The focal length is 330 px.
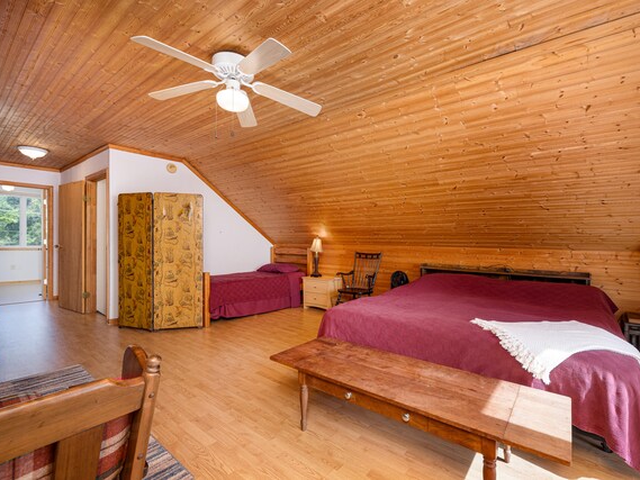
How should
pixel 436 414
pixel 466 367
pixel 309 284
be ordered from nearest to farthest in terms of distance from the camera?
pixel 436 414, pixel 466 367, pixel 309 284

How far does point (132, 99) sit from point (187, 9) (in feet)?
5.13

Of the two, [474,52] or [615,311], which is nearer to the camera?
[474,52]

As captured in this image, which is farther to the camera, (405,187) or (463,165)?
(405,187)

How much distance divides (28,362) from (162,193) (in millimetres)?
2161

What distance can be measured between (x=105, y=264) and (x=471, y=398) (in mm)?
5238

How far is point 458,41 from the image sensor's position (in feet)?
6.61

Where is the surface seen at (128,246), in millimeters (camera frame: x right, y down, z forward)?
(-2514, 89, 4419)

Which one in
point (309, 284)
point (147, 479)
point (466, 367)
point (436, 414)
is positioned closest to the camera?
point (436, 414)

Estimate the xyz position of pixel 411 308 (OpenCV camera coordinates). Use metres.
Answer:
(0.79, 0.59, 2.76)

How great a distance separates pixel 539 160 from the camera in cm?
272

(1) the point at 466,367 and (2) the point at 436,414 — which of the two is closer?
(2) the point at 436,414

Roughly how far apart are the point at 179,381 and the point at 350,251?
3.29 meters

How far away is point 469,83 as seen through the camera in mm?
2398

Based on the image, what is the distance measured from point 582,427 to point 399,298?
169cm

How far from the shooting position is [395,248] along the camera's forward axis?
4859 mm

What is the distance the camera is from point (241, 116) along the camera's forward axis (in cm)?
254

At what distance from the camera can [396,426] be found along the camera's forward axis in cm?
207

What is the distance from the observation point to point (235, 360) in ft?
10.5

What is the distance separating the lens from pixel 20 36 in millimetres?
2187

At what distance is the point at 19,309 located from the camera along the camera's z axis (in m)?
5.37

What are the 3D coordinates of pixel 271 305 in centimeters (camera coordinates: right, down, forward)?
(-76, 104, 524)

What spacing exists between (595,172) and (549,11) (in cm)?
154
